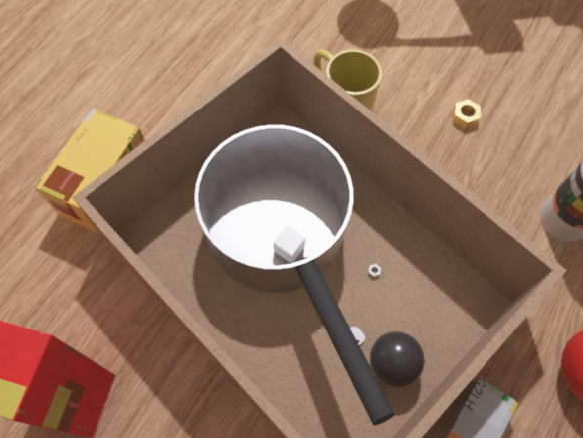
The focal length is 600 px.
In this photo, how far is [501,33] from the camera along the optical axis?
0.856m

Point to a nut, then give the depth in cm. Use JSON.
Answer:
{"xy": [469, 109], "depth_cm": 79.5}

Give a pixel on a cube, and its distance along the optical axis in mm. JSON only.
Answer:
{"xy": [289, 244], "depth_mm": 689}

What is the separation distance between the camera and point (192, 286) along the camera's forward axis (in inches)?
27.63

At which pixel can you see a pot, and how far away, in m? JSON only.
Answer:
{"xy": [276, 197], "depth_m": 0.743}

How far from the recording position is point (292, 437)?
20.80 inches

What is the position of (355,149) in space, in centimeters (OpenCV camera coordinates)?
(7.8, -8.5, 73.1)

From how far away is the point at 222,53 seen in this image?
839mm

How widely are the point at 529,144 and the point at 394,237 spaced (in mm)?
228

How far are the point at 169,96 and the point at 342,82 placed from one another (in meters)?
0.236

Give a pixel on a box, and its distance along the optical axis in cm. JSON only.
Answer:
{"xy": [26, 378], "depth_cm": 46.5}

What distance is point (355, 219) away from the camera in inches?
28.99

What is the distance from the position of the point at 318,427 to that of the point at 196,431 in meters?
0.129

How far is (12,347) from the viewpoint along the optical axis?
1.557 ft

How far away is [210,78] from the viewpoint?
2.696ft

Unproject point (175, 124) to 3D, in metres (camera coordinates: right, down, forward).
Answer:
(-0.127, -0.103, 0.652)

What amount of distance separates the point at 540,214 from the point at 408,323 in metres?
0.219

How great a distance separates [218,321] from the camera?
0.686 metres
